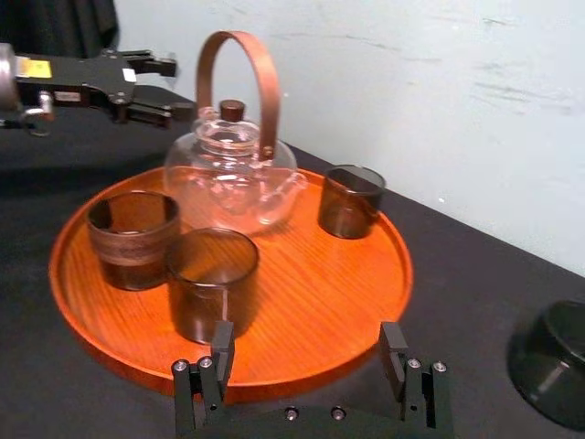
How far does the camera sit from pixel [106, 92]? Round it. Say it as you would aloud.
thirty-three centimetres
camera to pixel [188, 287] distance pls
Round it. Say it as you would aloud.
twenty-three centimetres
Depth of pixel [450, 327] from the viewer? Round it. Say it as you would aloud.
thirty centimetres
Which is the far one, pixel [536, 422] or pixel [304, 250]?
pixel [304, 250]
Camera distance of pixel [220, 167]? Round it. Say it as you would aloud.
thirty-four centimetres
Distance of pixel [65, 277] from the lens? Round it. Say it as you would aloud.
twenty-nine centimetres
